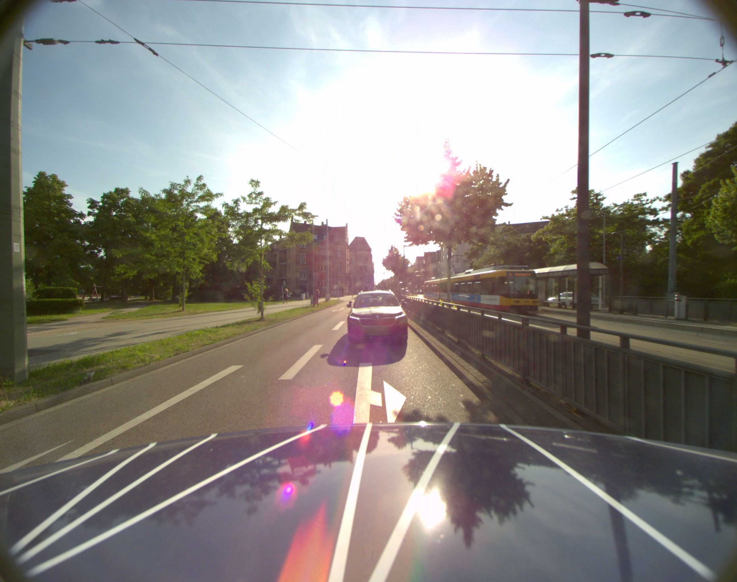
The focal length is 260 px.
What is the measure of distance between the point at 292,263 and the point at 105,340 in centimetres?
5409

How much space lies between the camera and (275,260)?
7160cm

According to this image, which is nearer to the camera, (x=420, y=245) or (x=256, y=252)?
(x=420, y=245)

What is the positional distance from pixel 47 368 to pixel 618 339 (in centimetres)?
1592

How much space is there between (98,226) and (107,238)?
5073 millimetres

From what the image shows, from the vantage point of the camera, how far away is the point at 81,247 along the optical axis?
2287 cm

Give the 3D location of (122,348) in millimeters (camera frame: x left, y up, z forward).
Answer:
(7185, -1582, 7521)

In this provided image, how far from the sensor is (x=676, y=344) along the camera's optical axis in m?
8.08

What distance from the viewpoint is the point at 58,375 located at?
16.7 ft

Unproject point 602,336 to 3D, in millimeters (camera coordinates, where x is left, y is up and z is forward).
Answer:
(-8593, -1552, 9554)

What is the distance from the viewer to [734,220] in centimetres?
877

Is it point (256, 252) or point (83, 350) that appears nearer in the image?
point (83, 350)

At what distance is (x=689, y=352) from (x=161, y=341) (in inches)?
612

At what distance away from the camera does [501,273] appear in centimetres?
1708

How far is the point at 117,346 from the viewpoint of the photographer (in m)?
7.76

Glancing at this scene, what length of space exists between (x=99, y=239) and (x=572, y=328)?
126 ft

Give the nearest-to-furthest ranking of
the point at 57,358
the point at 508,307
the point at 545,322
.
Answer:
1. the point at 57,358
2. the point at 545,322
3. the point at 508,307

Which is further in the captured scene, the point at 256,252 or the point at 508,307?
the point at 508,307

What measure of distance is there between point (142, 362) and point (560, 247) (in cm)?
3910

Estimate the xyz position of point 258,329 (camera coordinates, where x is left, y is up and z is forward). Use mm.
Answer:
(4773, -1532, 11041)

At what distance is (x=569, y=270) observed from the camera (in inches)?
638

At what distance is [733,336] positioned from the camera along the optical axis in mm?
7980

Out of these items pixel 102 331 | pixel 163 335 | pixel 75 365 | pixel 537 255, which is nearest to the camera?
pixel 75 365
